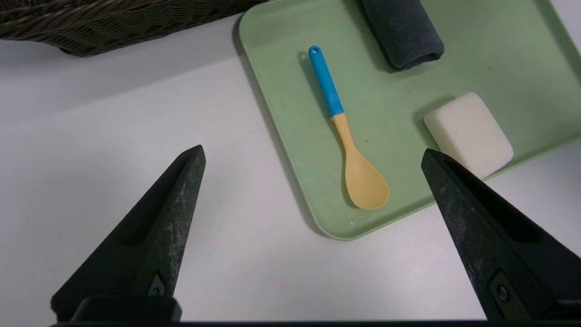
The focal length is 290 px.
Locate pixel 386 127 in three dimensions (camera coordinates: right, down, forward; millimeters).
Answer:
(106, -41, 319)

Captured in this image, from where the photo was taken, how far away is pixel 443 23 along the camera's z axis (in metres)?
0.351

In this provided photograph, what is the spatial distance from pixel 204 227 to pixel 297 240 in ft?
0.298

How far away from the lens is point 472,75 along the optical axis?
342 mm

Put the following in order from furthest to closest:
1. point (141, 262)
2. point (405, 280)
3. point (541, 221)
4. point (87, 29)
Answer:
point (541, 221) > point (405, 280) > point (87, 29) > point (141, 262)

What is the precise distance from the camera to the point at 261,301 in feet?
0.902

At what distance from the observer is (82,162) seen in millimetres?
281

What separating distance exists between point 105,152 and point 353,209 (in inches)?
9.93

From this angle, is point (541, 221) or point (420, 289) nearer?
point (420, 289)

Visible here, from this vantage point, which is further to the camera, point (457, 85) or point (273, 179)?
point (457, 85)

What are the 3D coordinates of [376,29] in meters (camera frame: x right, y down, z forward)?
(0.095, -0.149, 0.321)

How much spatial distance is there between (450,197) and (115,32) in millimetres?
301

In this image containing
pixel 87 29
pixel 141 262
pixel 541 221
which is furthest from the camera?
pixel 541 221

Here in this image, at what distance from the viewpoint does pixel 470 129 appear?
297mm

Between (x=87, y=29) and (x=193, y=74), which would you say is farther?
(x=193, y=74)

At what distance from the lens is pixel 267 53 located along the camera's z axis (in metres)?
0.320

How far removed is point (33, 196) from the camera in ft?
0.889

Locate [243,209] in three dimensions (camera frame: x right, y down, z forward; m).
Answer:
(-0.046, 0.043, 0.289)

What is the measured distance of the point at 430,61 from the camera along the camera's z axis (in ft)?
1.114

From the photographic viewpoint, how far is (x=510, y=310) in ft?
0.242

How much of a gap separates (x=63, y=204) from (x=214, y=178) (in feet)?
0.465

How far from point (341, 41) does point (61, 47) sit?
27.7cm

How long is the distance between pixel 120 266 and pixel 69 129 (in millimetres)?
287
